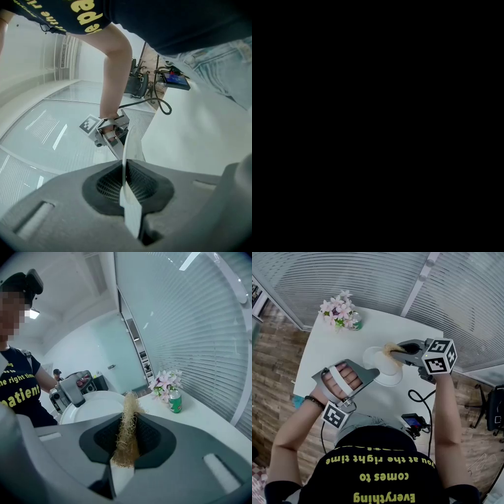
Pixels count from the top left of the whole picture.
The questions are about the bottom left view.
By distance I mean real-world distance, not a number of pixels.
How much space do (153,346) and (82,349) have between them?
6.581ft

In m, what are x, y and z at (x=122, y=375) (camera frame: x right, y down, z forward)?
(-0.092, -0.063, 2.109)

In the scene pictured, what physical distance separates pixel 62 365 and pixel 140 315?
8.597 ft

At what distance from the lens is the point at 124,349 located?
193.2 centimetres

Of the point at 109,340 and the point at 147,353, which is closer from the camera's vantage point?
the point at 147,353

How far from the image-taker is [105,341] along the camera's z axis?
1.871m

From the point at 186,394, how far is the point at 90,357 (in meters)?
2.223

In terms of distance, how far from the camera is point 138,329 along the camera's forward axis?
0.950 meters

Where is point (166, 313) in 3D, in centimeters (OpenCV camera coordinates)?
(24.7, -40.8, 33.7)

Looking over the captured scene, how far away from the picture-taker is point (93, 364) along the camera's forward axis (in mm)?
2020

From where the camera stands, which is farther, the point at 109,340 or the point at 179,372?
the point at 109,340

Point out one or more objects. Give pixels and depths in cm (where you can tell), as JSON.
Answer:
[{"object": "plate", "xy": [97, 406]}, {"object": "scrubber", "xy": [131, 407], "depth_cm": 10.1}]

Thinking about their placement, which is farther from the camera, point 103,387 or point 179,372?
point 103,387

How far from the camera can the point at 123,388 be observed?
219.6 centimetres

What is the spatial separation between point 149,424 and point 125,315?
7.885 feet

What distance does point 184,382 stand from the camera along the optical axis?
1.545 feet

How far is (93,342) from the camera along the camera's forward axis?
186.9 centimetres

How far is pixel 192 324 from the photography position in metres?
0.220
